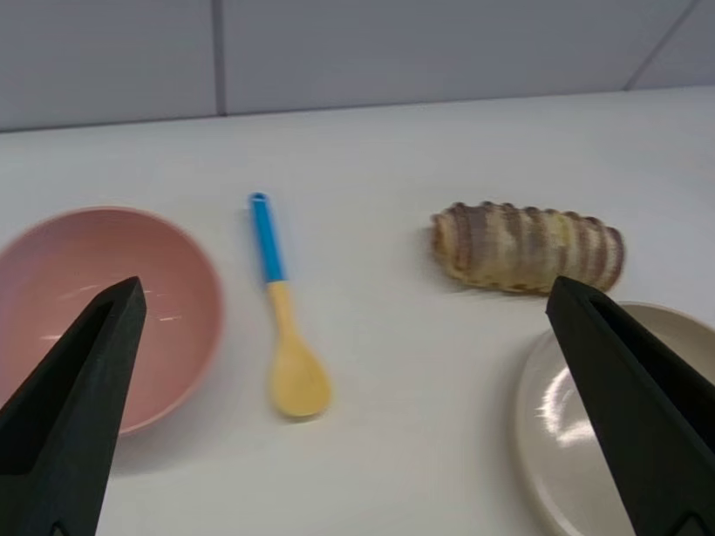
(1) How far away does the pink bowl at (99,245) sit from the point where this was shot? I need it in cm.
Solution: 38.2
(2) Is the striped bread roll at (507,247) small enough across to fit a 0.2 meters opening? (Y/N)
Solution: Y
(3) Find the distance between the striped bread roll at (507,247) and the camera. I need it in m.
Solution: 0.428
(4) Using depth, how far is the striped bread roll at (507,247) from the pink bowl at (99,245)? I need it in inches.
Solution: 11.7
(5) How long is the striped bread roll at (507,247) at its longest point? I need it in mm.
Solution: 150
